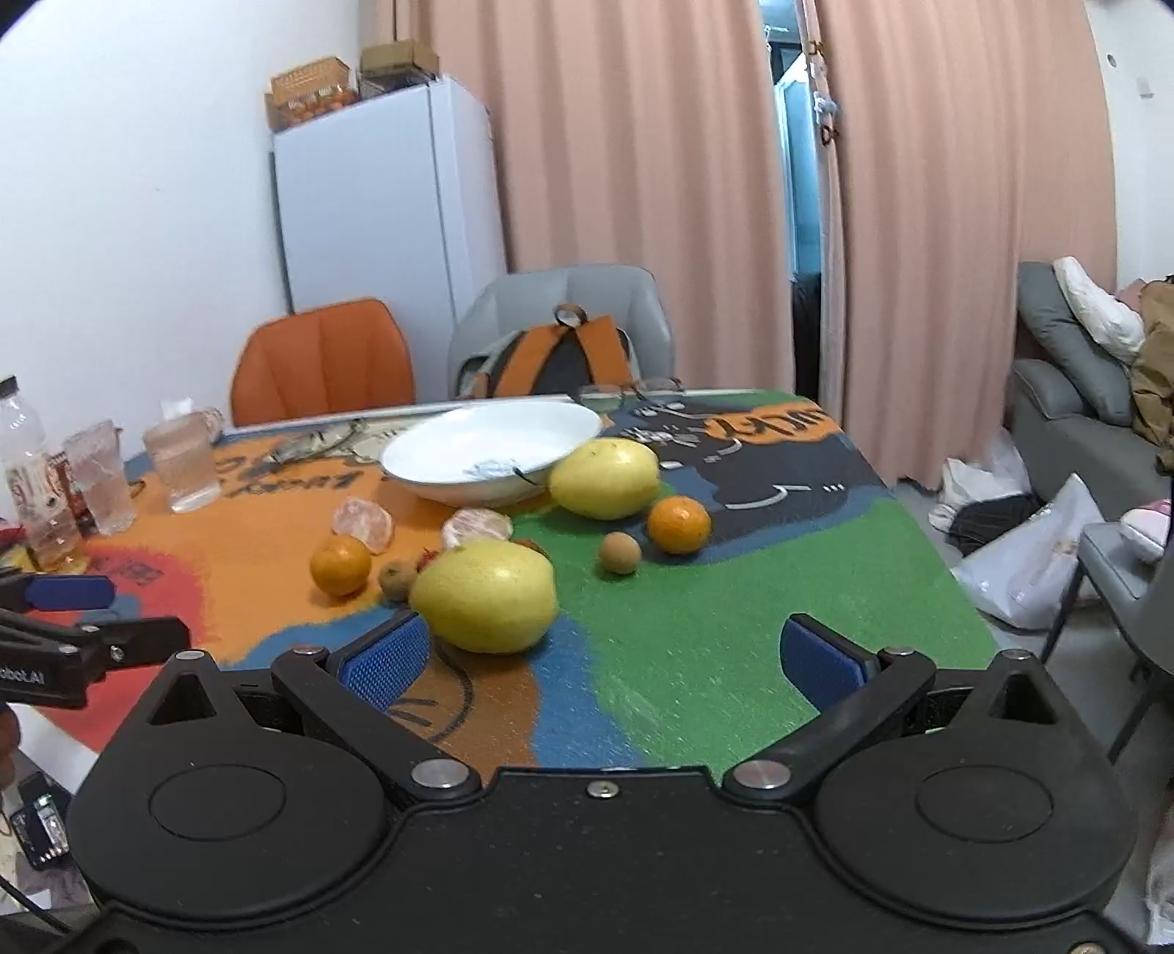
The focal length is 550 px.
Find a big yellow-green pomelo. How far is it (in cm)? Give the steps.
Location: (486, 594)
Opposite edges: (483, 539), (483, 652)
Span in pixels = 652 − 539 = 113 px
Physical span ≈ 5.8 cm
Depth = focal length × physical span ÷ span in pixels = 550 × 5.8 ÷ 113 = 28.2 cm
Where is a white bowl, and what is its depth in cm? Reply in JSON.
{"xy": [458, 459], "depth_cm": 53.0}
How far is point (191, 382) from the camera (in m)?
0.958
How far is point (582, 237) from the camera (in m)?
1.623
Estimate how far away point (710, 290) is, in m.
1.633
